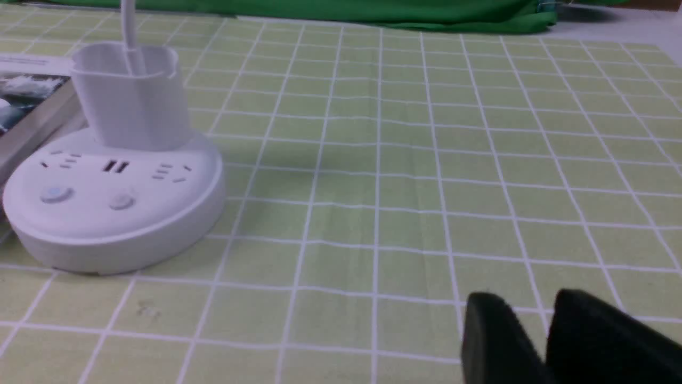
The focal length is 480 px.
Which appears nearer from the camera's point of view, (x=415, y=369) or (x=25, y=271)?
(x=415, y=369)

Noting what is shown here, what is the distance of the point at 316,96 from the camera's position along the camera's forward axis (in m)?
0.474

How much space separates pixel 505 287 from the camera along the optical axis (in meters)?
0.302

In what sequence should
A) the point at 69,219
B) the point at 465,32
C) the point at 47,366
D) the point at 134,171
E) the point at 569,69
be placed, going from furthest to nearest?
the point at 465,32 > the point at 569,69 > the point at 134,171 > the point at 69,219 > the point at 47,366

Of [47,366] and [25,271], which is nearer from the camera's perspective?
[47,366]

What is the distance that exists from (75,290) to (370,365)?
17.7 centimetres

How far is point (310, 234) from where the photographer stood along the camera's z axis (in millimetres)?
330

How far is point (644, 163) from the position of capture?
413 mm

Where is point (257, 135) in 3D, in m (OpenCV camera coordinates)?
(-0.081, -0.056, 0.418)

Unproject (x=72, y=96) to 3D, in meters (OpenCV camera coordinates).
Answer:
(-0.226, -0.084, 0.394)

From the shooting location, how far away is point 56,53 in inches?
20.48

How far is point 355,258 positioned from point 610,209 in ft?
0.655

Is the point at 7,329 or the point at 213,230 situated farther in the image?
the point at 213,230

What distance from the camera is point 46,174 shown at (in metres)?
0.313

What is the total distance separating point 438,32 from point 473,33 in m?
0.044

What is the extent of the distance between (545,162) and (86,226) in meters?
0.344

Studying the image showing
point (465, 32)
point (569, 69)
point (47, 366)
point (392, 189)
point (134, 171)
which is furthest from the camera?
point (465, 32)

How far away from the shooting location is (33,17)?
1.933 ft

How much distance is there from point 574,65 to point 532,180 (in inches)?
9.64

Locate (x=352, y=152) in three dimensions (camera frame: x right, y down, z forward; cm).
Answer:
(0.1, -4.1, 40.5)

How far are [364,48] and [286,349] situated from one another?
0.401 metres

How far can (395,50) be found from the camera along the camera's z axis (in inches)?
22.21

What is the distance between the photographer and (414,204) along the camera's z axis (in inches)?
14.12
